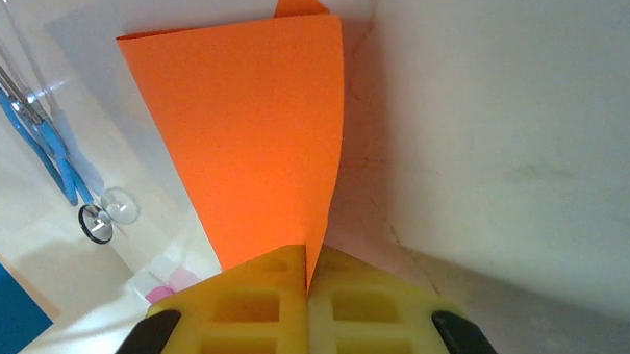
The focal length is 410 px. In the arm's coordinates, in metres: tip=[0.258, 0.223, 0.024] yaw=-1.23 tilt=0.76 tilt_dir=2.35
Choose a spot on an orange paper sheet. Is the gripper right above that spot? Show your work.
Orange paper sheet: pixel (244, 98)
Where the gripper would land: (343, 226)
Error right in the image ≈ -0.026 m
Error up in the image ≈ 0.031 m
Image right, in the arm's axes = (cos(yaw), sin(yaw)) = (cos(-1.23), sin(-1.23)) = (0.334, -0.942)
Image up, in the arm's axes = (-sin(yaw), cos(yaw)) = (0.942, 0.334)
Move = error right × image right + error up × image up = -0.026 × (0.334, -0.942) + 0.031 × (0.942, 0.334) = (0.021, 0.035) m
Target = tip + move = (0.258, 0.223) + (0.021, 0.035) = (0.279, 0.258) m
Length of the move = √(0.021² + 0.035²) = 0.041 m
Lined up (within 0.02 m)? 0.041 ≥ 0.02, so no
